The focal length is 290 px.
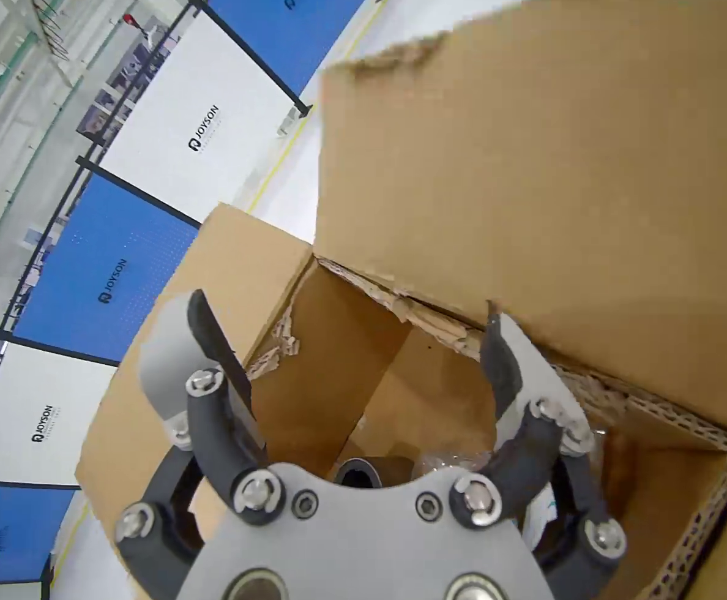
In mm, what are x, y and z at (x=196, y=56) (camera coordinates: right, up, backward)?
(-1272, 1860, -2119)

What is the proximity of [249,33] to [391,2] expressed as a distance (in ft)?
4.46

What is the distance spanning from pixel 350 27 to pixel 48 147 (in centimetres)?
416.5

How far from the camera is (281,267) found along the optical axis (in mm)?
222

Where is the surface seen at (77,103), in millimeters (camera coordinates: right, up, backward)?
(-3763, 2582, -3516)

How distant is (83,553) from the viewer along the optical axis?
7.440ft

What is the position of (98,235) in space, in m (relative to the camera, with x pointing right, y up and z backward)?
(-2.042, 0.500, -2.162)

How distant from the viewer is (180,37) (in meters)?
2.03

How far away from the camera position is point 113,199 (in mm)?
2142

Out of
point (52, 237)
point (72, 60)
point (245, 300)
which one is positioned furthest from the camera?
point (72, 60)

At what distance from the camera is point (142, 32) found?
3.50 meters

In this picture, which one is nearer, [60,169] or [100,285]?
[100,285]

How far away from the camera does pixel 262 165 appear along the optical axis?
2.74 meters

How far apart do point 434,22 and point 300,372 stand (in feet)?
9.04

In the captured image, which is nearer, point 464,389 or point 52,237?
point 464,389

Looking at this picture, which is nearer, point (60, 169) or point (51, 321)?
point (51, 321)

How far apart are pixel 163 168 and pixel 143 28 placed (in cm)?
306.6

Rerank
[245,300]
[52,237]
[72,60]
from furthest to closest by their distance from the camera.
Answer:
[72,60] → [52,237] → [245,300]

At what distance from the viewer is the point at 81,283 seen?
2.20 metres

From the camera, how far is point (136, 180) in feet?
7.18

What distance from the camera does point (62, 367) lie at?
7.521 ft

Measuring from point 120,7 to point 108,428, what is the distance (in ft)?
18.70

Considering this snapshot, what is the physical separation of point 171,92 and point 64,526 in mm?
4340
